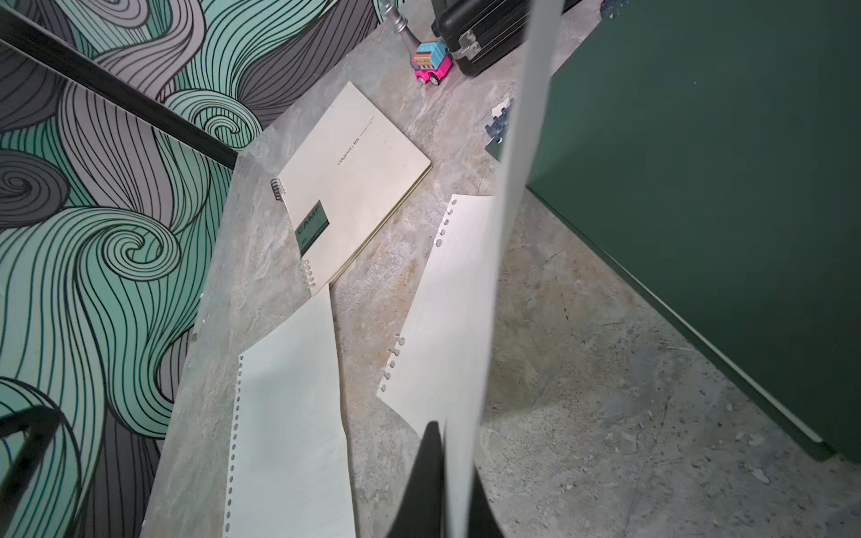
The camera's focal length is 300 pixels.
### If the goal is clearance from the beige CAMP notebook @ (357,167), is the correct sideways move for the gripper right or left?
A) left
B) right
B

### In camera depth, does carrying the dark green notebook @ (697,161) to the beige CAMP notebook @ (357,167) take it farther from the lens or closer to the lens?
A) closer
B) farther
B

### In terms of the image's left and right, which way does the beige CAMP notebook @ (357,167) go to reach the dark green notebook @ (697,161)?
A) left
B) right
B

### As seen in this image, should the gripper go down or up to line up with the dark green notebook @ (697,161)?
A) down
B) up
B

